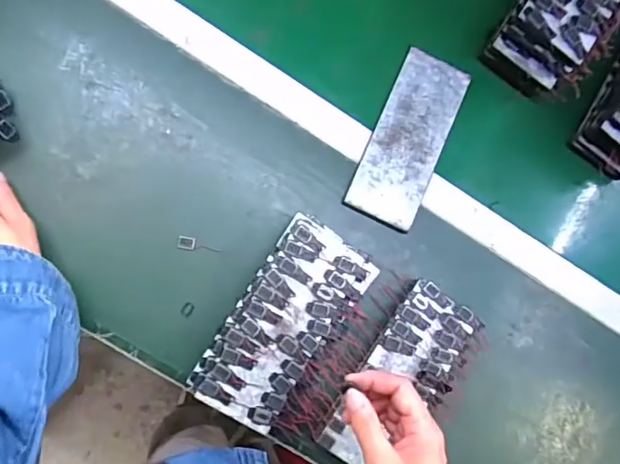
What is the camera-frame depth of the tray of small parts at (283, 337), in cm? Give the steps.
Opposite edges: (340, 237), (225, 414)
True size parallel to the image plane ~ 21.7 cm
Size in the image = sqrt((340 - 225)**2 + (414 - 237)**2) = 211 px
Focal length ~ 520 px
Distance = focal length * true size / size in the image = 520 * 21.7 / 211 = 53.5 cm
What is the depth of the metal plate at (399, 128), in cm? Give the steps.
Opposite edges: (441, 60), (374, 218)
True size parallel to the image plane ~ 19.4 cm
Size in the image = sqrt((441 - 374)**2 + (218 - 60)**2) = 172 px
Distance = focal length * true size / size in the image = 520 * 19.4 / 172 = 58.7 cm
